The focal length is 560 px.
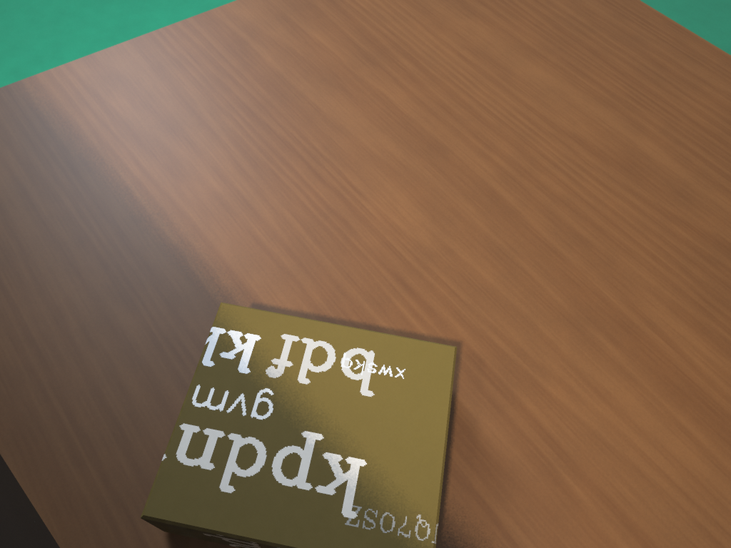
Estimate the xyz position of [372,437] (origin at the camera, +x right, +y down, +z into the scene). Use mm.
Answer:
(2, 50, 170)

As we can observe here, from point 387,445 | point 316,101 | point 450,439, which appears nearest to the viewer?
point 387,445

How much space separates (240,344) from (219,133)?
0.131 meters

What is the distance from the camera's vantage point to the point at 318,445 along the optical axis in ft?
0.550

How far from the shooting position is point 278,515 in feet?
0.515

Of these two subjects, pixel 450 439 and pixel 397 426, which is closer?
pixel 397 426

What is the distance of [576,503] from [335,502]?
0.282ft

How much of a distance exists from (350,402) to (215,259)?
9.5 cm

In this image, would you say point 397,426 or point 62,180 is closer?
point 397,426

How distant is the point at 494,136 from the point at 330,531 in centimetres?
20.2

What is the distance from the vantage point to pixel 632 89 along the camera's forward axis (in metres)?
0.306

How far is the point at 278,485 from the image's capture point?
161 millimetres

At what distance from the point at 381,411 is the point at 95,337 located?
11.6cm

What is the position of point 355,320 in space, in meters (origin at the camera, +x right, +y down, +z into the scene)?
(-0.004, 0.019, 0.222)

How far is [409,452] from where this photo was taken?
168 millimetres

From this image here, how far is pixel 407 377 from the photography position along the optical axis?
181 mm

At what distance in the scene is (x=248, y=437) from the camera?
168 mm

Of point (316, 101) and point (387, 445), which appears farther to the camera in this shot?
point (316, 101)

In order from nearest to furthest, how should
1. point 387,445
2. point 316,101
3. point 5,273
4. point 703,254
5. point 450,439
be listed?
point 387,445, point 450,439, point 5,273, point 703,254, point 316,101

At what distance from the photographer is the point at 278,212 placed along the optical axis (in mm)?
249

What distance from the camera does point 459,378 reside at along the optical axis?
211 millimetres

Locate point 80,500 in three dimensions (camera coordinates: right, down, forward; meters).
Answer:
(-0.093, 0.074, 0.182)

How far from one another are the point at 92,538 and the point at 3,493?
0.098 ft
